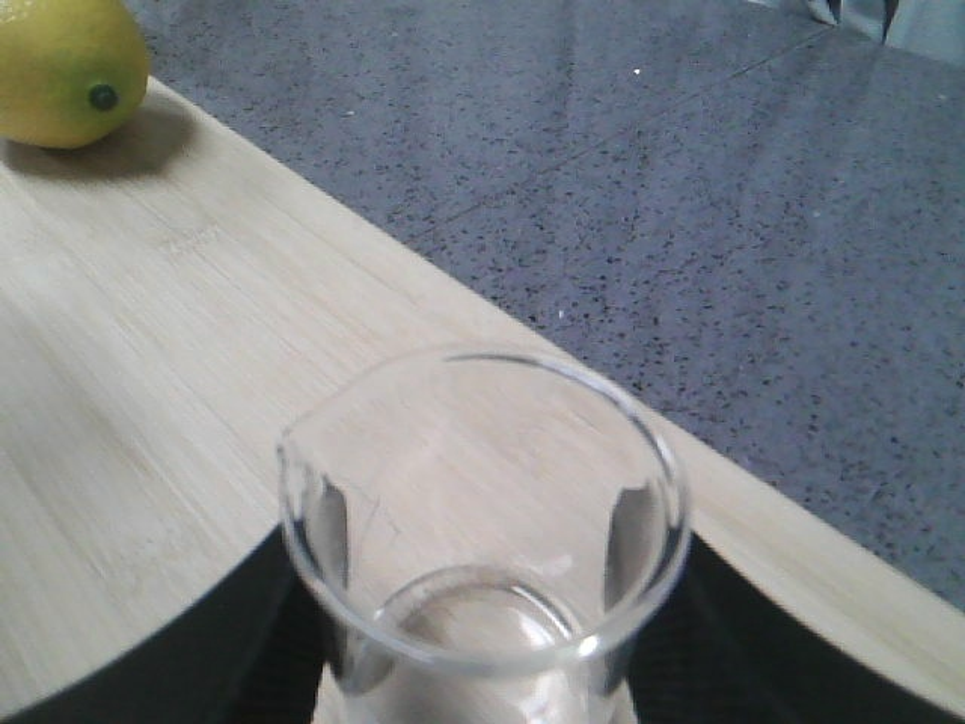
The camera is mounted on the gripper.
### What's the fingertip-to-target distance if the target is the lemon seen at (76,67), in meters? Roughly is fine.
0.21m

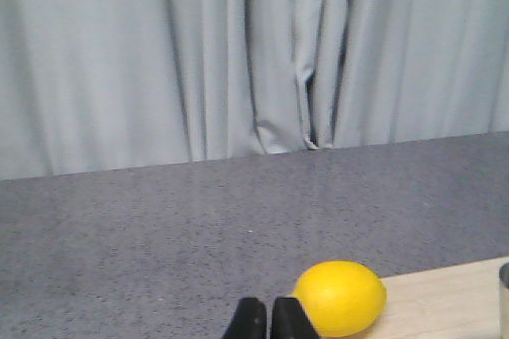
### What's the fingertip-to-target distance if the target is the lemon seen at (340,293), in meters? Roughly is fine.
0.31m

